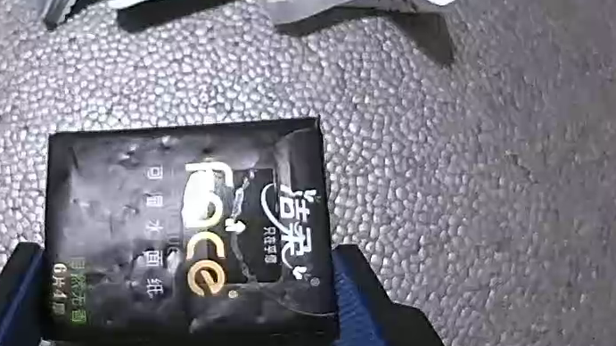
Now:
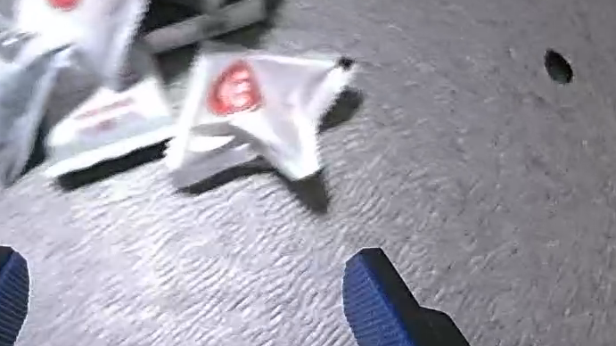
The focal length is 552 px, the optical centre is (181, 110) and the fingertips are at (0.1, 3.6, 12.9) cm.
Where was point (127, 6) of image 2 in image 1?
out of view
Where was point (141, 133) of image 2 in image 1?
out of view
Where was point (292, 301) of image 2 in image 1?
[423, 165]
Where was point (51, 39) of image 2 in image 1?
out of view
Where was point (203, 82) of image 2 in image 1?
out of view
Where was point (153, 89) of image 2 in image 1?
out of view
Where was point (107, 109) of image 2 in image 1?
out of view
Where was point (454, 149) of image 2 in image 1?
[566, 11]
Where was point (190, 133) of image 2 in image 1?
out of view
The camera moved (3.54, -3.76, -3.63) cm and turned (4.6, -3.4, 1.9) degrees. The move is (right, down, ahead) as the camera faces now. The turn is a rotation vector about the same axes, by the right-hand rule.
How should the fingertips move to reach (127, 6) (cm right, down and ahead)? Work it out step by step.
Match in image 1: out of view, so can't triangulate
Estimated depth: about 17.8 cm
Right of the camera = (x - centre x) * depth / focal length = (127 - 181) * 17.8 / 552 = -1.7 cm
Down from the camera = (y - centre y) * depth / focal length = (6 - 110) * 17.8 / 552 = -3.4 cm
From the fingertips = (right, down, depth) - fingertips = (-1.7, -3.4, 17.8) - (0.1, 3.6, 12.9) = (-1.8, -7.0, 4.9) cm
Is that point where the fingertips would close? no
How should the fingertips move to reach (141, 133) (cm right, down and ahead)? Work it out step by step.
Match in image 1: out of view, so can't triangulate
Estimated depth: about 18.6 cm
Right of the camera = (x - centre x) * depth / focal length = (141 - 181) * 18.6 / 552 = -1.3 cm
Down from the camera = (y - centre y) * depth / focal length = (133 - 110) * 18.6 / 552 = 0.8 cm
From the fingertips = (right, down, depth) - fingertips = (-1.3, 0.8, 18.6) - (0.1, 3.6, 12.9) = (-1.4, -2.8, 5.7) cm
Is that point where the fingertips would close? no
